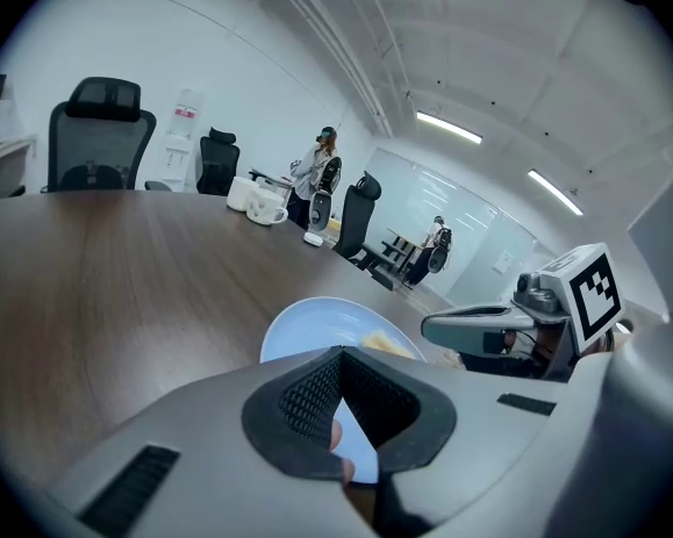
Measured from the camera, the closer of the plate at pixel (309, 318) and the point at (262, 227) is the plate at pixel (309, 318).
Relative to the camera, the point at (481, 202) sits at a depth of 11.7 ft.
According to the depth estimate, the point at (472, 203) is 12.0 ft from the camera.
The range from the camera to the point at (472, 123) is 9.2 ft.
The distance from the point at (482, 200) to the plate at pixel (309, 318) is 17.5 ft.
